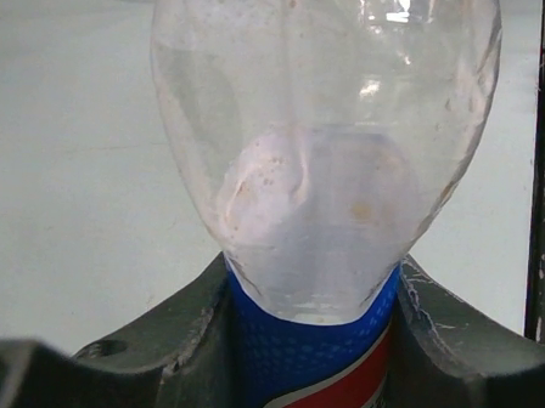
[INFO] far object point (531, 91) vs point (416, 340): point (531, 91)
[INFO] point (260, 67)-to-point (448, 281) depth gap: 10 in
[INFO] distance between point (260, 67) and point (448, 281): 11 in
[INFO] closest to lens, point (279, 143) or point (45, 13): point (279, 143)
